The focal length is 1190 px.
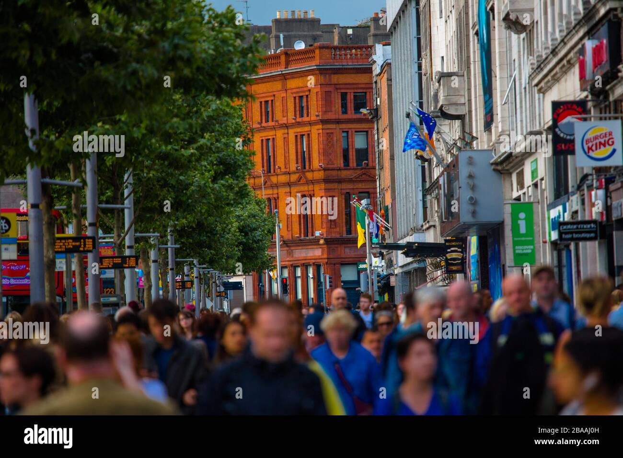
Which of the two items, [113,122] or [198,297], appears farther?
[198,297]

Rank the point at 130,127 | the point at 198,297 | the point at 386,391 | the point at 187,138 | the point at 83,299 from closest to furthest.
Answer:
the point at 386,391 → the point at 130,127 → the point at 83,299 → the point at 187,138 → the point at 198,297

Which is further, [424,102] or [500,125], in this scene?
[424,102]

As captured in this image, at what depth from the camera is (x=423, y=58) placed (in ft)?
221

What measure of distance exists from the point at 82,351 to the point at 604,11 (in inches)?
843

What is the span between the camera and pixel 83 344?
5043mm

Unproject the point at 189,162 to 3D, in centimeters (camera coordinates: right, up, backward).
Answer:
(-368, 202, -3597)

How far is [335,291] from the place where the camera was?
617 inches

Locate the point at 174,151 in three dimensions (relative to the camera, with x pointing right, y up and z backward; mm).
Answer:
(-4041, 2300, -35188)

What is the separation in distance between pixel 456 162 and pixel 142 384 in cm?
3536

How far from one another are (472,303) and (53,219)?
17264 millimetres

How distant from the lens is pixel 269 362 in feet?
21.9

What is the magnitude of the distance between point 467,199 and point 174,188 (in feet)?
33.3

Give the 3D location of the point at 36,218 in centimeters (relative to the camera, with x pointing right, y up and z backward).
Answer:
(-443, 17, -1922)

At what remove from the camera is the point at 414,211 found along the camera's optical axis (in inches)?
2876

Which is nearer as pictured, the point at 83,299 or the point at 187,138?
the point at 83,299

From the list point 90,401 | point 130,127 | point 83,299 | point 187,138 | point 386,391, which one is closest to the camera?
point 90,401

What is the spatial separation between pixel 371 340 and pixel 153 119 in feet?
23.5

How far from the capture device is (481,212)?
135ft

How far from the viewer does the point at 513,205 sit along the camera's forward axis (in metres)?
35.4

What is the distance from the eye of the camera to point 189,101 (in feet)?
104

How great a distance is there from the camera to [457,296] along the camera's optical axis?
348 inches

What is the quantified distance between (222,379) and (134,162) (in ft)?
71.6
